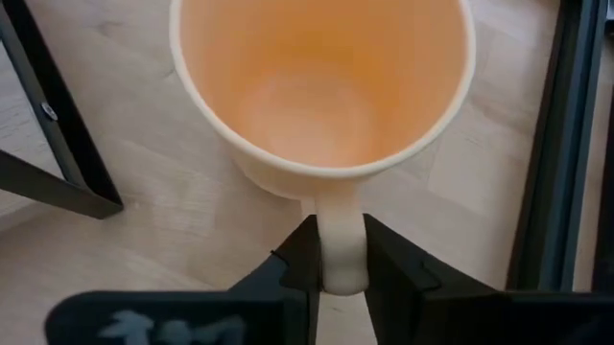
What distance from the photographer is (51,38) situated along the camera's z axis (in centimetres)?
16.4

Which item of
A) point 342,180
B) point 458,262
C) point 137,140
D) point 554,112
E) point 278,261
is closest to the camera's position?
point 278,261

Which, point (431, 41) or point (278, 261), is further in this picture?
point (431, 41)

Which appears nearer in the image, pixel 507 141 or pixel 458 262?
pixel 458 262

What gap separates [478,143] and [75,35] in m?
0.247

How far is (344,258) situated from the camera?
0.287 feet

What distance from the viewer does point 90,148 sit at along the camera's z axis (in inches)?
5.87

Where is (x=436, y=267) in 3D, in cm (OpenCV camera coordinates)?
(2.8, 2.0, 6.7)

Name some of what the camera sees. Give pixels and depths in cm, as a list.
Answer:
- orange mug [321, 87]: 15.4 cm

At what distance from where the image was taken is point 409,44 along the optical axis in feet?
0.382

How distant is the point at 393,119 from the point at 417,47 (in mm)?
30

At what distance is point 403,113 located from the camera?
12.4 centimetres

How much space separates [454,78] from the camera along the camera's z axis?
0.096 metres

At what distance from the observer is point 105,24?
171 mm

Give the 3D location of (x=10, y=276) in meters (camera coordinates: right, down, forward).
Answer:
(-0.130, 0.045, 0.134)

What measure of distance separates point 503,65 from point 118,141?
10.20 inches

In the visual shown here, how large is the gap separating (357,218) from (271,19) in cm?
8.4

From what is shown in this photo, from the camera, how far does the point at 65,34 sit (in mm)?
166
